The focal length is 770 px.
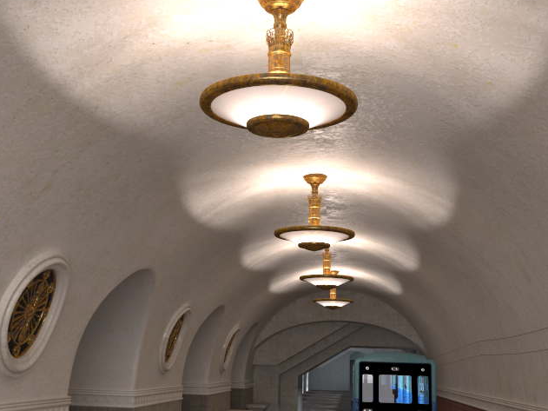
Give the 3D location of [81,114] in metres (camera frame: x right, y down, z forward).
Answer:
(-1.47, -0.69, 5.83)

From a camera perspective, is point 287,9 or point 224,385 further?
point 224,385

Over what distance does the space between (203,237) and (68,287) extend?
3.32m

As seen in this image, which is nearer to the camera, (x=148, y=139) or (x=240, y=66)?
(x=240, y=66)

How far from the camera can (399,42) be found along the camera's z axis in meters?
5.53

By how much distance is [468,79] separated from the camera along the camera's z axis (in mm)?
5695

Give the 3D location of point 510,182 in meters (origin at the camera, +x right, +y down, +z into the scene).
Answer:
(2.15, -0.20, 7.10)

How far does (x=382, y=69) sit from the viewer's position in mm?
6115

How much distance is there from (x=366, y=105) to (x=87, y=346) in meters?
6.48

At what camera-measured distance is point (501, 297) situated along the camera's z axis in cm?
1051

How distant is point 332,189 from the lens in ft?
34.4

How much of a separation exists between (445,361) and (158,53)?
1538cm

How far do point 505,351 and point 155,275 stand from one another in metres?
5.36

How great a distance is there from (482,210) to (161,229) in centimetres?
378

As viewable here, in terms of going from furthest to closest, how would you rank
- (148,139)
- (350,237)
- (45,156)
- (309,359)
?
(309,359), (350,237), (148,139), (45,156)

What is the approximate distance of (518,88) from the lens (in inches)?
212

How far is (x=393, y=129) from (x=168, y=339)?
6.89 m

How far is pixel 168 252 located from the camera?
10.4m

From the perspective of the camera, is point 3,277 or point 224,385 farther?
point 224,385

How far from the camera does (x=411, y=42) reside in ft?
17.9

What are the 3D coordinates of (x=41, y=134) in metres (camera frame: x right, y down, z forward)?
(-1.73, -0.53, 5.67)

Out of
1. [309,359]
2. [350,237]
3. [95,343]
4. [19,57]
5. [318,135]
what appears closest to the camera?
[19,57]

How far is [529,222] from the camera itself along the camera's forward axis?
7.51 meters
